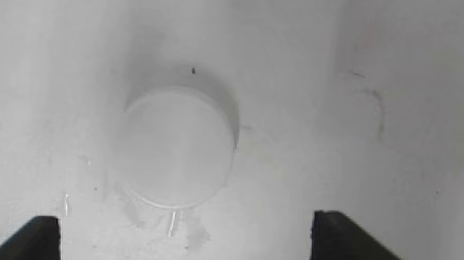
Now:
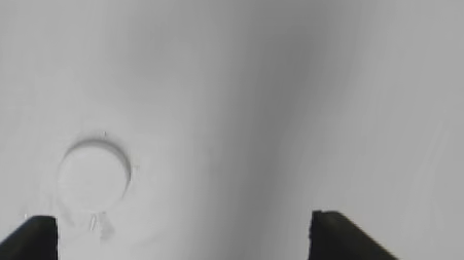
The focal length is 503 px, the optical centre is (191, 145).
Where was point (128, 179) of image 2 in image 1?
[233, 152]
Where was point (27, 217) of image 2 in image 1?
[68, 210]
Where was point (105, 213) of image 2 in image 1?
[194, 207]
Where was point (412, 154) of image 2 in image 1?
out of view
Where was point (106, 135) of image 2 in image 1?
[198, 73]
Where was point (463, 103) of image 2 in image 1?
out of view
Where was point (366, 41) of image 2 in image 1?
out of view
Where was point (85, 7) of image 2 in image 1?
out of view
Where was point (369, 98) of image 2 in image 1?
out of view
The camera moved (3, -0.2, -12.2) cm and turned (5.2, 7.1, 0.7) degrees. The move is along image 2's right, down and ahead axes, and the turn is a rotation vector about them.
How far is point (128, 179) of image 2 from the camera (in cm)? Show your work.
In image 1: (233, 152)
Lens distortion: small
With the camera's turn undone = (233, 152) rotated by (-5.2, -7.1, -0.7) degrees = (171, 198)
Parallax in x = 171 - 128 = 43 px
Pixels from centre = 171 - 191 = -20 px
Depth = (focal length * move right - pixels from centre * move ahead) / parallax = (503 * 3 - (-20) * (-12.2)) / 43 = (1509 - 244) / 43 = 1265 / 43 = 29.4 cm
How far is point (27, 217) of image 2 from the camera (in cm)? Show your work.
In image 1: (68, 210)
Lens distortion: small
With the camera's turn undone = (68, 210) rotated by (-5.2, -7.1, -0.7) degrees = (-2, 263)
Parallax in y = 263 - 217 = 46 px
Pixels from centre = 263 - 145 = 118 px
Depth = (focal length * move down - pixels from centre * move ahead) / parallax = (503 * (-0.2) - 118 * (-12.2)) / 46 = (-100.6 - (-1439.6)) / 46 = 1339 / 46 = 29.1 cm
